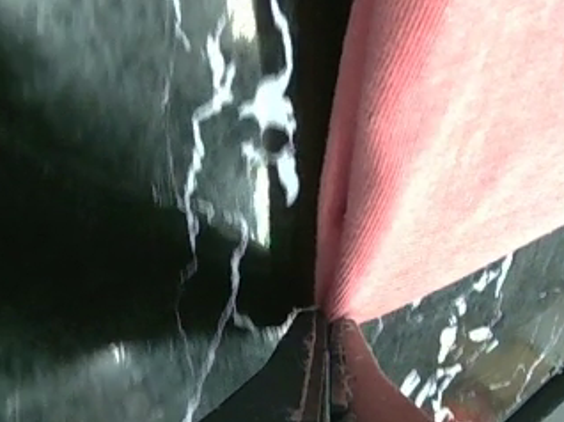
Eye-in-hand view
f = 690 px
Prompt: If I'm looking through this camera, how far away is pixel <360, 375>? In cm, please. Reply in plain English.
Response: Relative to the camera, pixel <360, 375> sits at a depth of 10.4 centimeters.

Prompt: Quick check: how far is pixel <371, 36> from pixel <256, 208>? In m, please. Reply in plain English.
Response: Straight-line distance, pixel <371, 36> to pixel <256, 208>: 0.037 meters.

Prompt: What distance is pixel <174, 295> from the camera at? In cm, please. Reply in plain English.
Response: Measured from the camera, pixel <174, 295> is 12.4 centimeters away.

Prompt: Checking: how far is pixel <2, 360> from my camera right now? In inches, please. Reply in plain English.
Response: The estimated depth of pixel <2, 360> from the camera is 4.2 inches.

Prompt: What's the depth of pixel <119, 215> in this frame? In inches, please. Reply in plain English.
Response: Seen from the camera, pixel <119, 215> lies at a depth of 4.2 inches.

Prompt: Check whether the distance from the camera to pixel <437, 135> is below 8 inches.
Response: yes

